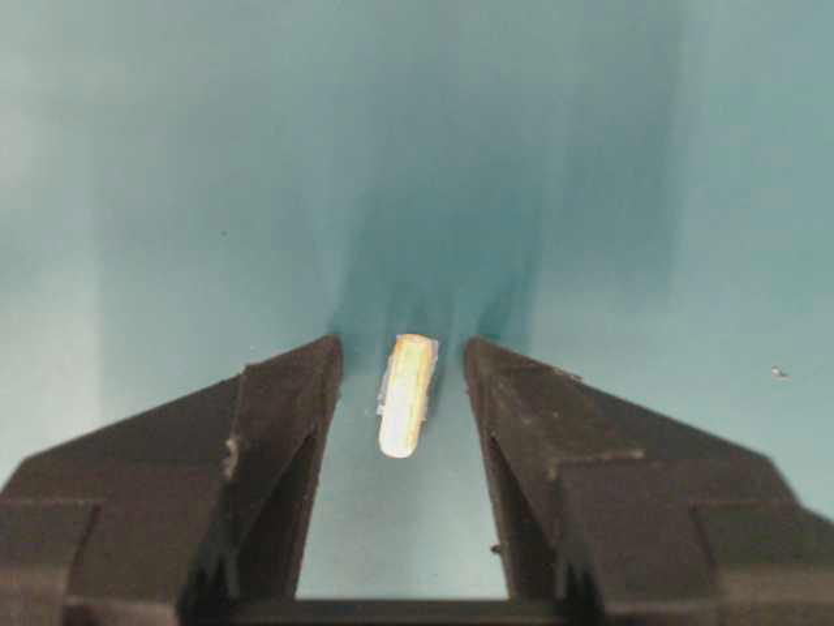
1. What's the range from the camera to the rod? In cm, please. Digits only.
16.2
